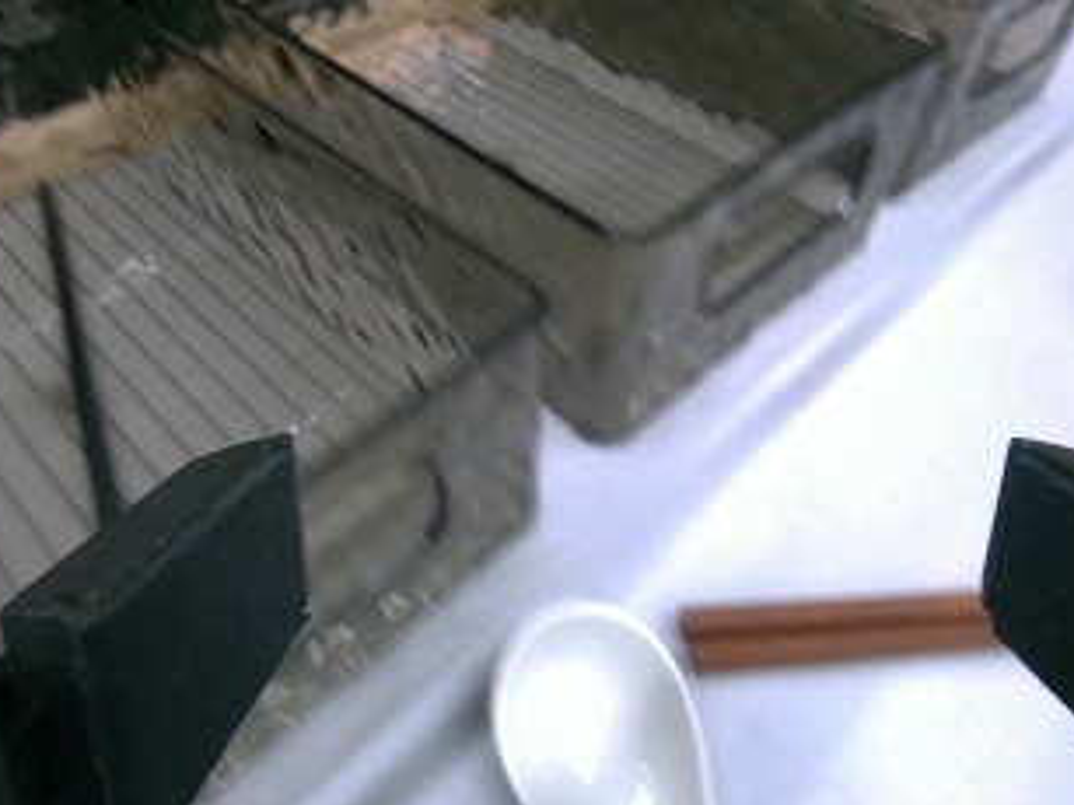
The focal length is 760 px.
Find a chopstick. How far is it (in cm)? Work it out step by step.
Position in the image: (795, 631)
Edge pixels: (837, 599), (840, 658)
Span in pixels = sqrt((840 - 837)^2 + (658 - 599)^2) = 59 px
Physical span: about 1.4 cm
Distance = focal length * physical span / span in pixels = 760 * 1.4 / 59 = 18.0 cm
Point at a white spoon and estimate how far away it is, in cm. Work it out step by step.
Position in the image: (599, 747)
Edge pixels: (494, 736), (693, 714)
Span in pixels = sqrt((693 - 494)^2 + (736 - 714)^2) = 200 px
Physical span: about 4.3 cm
Distance = focal length * physical span / span in pixels = 760 * 4.3 / 200 = 16.3 cm
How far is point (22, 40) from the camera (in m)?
0.27
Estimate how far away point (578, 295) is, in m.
0.19
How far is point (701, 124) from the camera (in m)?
0.33
